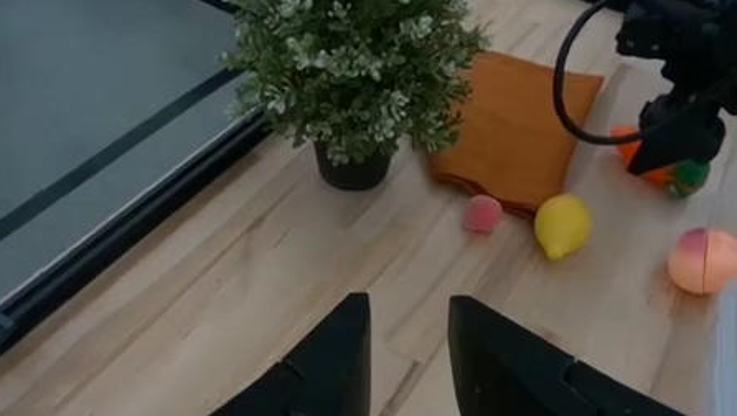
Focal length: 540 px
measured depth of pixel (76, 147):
1.79 m
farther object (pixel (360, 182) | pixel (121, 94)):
pixel (121, 94)
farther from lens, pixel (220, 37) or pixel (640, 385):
pixel (220, 37)
